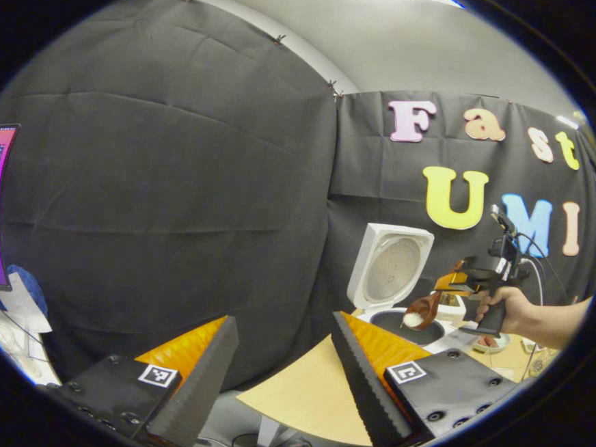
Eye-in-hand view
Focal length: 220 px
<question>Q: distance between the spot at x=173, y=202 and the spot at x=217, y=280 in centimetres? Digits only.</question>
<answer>36.1</answer>
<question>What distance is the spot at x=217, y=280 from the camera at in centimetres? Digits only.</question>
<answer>73.4</answer>
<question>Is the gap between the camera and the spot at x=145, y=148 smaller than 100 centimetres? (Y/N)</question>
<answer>Y</answer>
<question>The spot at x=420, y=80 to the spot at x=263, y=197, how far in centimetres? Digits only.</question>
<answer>332.4</answer>
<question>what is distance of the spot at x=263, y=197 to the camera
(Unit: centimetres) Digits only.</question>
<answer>89.3</answer>
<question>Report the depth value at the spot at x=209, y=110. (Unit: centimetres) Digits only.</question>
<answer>60.1</answer>
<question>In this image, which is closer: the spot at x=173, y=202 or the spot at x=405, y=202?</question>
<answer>spot at x=173, y=202</answer>
